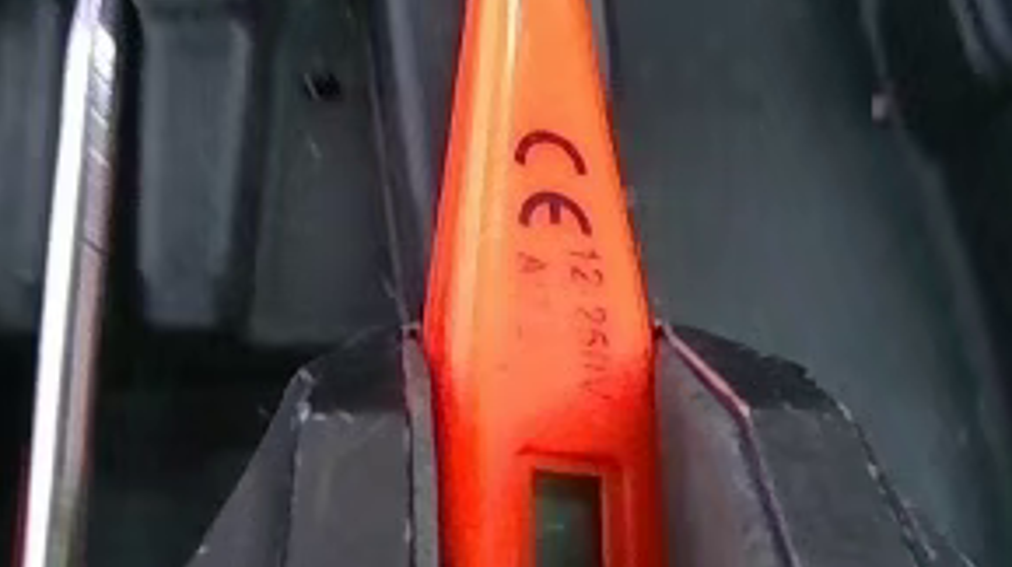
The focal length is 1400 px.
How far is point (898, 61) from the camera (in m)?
0.134
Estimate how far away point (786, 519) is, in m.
0.071
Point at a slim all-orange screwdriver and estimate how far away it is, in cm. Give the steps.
Pixel: (541, 439)
Opposite edges: (433, 395), (654, 390)
Size in pixels = √((654 - 433)² + (395 - 390)²) = 221 px
Real size ≈ 1.5 cm
Depth = focal length × real size / size in pixels = 1400 × 1.5 / 221 = 9.5 cm
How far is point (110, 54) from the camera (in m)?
0.119
